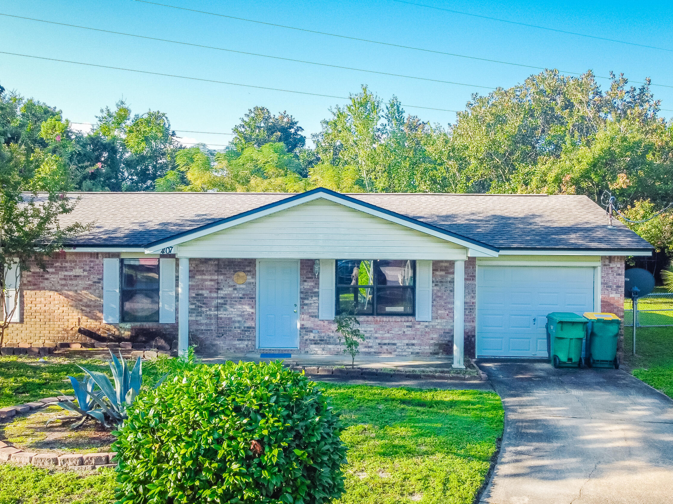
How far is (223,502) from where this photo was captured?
440 centimetres

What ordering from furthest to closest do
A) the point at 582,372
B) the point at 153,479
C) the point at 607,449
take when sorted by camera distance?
1. the point at 582,372
2. the point at 607,449
3. the point at 153,479

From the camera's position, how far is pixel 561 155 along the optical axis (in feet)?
116

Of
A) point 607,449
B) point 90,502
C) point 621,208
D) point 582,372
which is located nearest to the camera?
point 90,502

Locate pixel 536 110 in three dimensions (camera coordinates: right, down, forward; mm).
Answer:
(17380, -12327, 53241)

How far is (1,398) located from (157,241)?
3.97 metres

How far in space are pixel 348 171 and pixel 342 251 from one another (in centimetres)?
2465

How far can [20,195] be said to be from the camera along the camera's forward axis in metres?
12.6

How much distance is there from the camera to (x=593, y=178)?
99.2 feet

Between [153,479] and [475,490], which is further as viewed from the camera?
[475,490]

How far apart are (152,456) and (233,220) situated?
7655mm

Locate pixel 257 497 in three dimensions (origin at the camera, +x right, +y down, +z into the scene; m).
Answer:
(-0.56, 1.76, 4.36)

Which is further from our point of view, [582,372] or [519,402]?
[582,372]

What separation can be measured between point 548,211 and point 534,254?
3369 millimetres

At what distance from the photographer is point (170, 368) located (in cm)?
883

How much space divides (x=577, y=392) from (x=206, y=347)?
760 centimetres

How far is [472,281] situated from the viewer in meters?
13.2

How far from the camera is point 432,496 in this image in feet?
19.3

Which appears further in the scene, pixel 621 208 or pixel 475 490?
pixel 621 208

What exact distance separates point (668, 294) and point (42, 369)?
680 inches

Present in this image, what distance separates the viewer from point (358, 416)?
8.54 meters

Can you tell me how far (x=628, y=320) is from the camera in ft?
65.0

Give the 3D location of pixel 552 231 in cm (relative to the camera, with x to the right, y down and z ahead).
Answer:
(495, -47, 1408)
